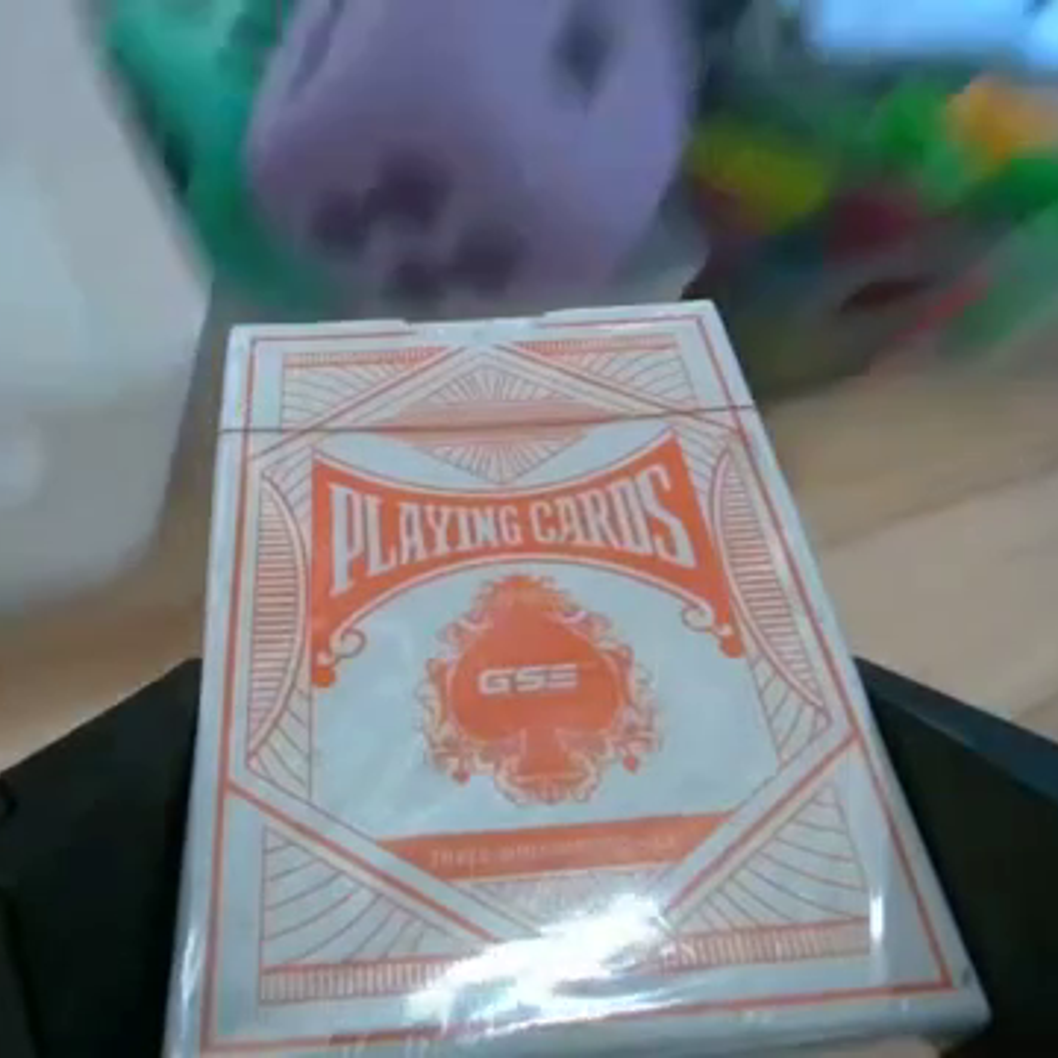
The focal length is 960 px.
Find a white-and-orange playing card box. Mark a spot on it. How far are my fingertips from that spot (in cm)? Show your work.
Where the fingertips would meet: pixel (541, 704), depth: about 11.0 cm
White-and-orange playing card box: pixel (553, 841), depth: about 7.6 cm
Forward = object depth - fingertip depth = 7.6 - 11.0 = -3.4 cm
Right of the fingertips: about -0.2 cm
Down from the fingertips: about 0.5 cm
Total distance = sqrt(forward^2 + right^2 + down^2) = sqrt((-3.4)^2 + (-0.2)^2 + 0.5^2) = 3.4 cm
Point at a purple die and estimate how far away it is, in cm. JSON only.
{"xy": [468, 121], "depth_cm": 18.5}
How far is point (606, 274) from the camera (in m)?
0.211
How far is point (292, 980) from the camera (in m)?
0.069
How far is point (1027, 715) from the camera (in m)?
0.303
